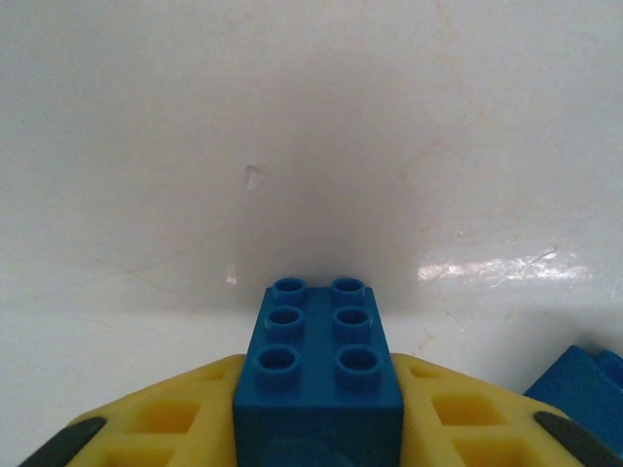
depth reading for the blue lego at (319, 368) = 78 mm.
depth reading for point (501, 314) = 114 mm.
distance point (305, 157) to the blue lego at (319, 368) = 53 mm.
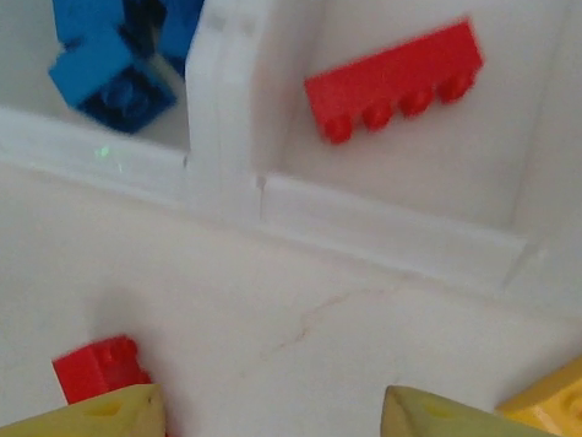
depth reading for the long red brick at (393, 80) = 183 mm.
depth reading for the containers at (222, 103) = 149 mm.
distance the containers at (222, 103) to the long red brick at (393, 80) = 70 mm.
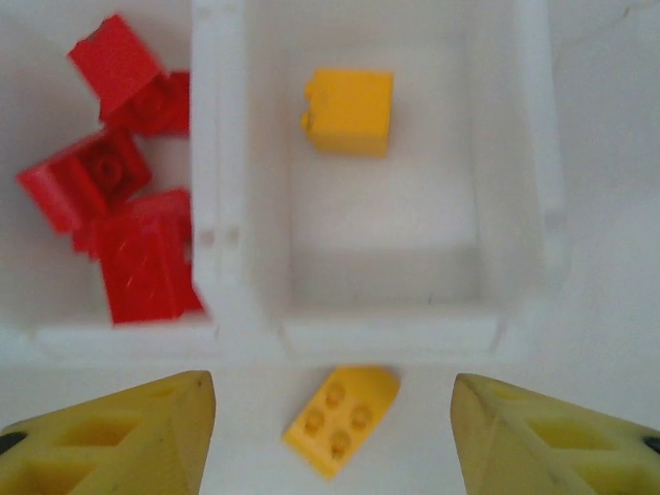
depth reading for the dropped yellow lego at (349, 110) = 189 mm.
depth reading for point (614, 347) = 199 mm.
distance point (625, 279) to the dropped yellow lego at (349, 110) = 161 mm.
